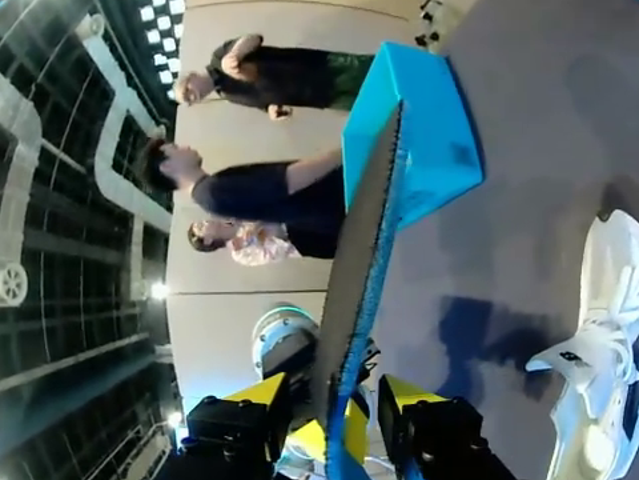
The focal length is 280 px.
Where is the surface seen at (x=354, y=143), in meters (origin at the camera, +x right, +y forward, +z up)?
(0.099, 0.783, 0.285)

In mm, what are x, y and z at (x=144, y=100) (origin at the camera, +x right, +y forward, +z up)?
(-3526, 4344, 2910)

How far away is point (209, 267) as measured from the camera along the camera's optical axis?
5.979 ft

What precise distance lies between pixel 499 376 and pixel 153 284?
6295 millimetres

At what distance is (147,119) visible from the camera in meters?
4.603

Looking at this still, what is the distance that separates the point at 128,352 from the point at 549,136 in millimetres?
6286

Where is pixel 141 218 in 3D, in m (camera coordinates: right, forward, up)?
(-3.668, 4.952, 0.555)

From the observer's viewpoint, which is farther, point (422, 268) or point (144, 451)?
point (144, 451)

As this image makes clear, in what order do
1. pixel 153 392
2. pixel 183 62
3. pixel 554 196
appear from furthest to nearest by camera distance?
pixel 153 392
pixel 183 62
pixel 554 196

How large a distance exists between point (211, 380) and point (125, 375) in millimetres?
4144

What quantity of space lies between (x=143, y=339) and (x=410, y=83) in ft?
20.887

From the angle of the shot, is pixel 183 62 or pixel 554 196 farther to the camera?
pixel 183 62

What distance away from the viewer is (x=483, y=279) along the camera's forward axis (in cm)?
40.0

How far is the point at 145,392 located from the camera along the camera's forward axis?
4.598 metres

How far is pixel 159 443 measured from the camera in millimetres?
4426

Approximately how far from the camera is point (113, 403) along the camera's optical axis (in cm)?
354.5

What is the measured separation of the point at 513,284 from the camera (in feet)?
1.090

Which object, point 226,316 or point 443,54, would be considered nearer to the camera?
point 443,54

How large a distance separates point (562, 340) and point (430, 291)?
34.6 centimetres

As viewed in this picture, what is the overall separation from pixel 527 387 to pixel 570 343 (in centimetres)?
23.7

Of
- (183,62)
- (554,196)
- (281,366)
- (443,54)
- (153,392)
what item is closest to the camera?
(281,366)

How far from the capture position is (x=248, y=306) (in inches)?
72.00

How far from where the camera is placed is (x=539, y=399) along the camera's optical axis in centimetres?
24.0
